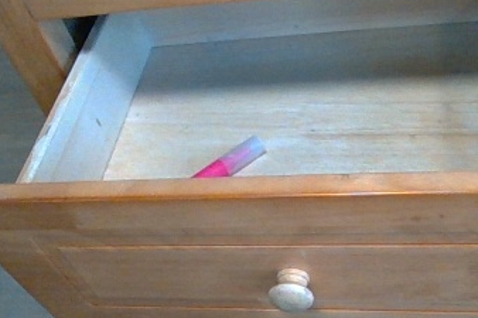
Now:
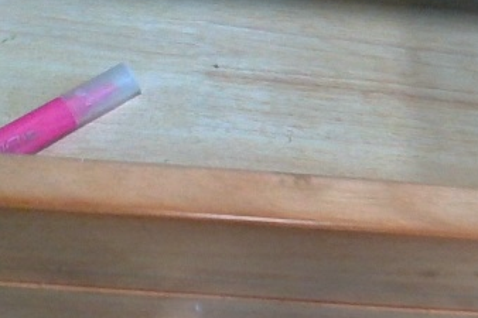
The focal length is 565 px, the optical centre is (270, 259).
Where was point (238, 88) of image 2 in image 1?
[328, 142]
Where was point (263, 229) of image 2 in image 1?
[330, 200]
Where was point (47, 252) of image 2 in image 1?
[232, 224]
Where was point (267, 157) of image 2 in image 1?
hidden
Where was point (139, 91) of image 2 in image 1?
[265, 151]
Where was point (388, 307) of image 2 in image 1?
[404, 244]
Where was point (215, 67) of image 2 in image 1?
[312, 131]
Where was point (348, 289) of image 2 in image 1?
[379, 233]
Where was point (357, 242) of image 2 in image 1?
[374, 203]
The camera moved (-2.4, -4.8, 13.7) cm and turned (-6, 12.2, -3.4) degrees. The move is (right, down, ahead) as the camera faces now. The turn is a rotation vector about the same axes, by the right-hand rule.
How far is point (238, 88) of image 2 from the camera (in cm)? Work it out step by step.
In image 1: (328, 142)
Lens distortion: small
Without the rotation = (328, 142) rotated by (6, -12.2, 3.4) degrees = (216, 79)
Shift in x = 216 - 238 = -22 px
Pixels from centre = 216 - 270 = -54 px
Depth = (focal length * move right - pixels from centre * move ahead) / shift = (565 * (-2.4) - (-54) * 13.7) / (-22) = (-1356 - (-739.8)) / (-22) = -616.2 / (-22) = 28.0 cm
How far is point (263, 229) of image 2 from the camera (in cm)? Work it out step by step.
In image 1: (330, 200)
Lens distortion: small
Without the rotation = (330, 200) rotated by (6, -12.2, 3.4) degrees = (214, 139)
Shift in y = 139 - 229 = -90 px
Pixels from centre = 139 - 259 = -120 px
Depth = (focal length * move down - pixels from centre * move ahead) / shift = (565 * (-4.8) - (-120) * 13.7) / (-90) = (-2712 - (-1644)) / (-90) = -1068 / (-90) = 11.9 cm
